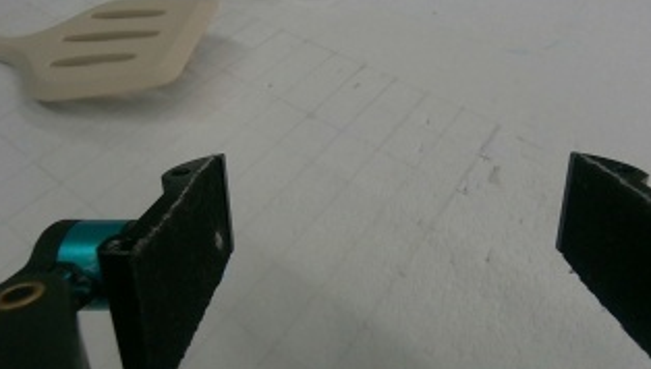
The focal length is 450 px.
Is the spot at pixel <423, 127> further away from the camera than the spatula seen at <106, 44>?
no

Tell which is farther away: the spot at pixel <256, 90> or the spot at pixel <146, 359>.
the spot at pixel <256, 90>

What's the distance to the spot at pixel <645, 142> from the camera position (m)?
around 0.202 metres

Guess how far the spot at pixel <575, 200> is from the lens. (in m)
around 0.093 metres

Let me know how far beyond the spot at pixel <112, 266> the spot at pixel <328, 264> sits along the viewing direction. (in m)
around 0.101 metres

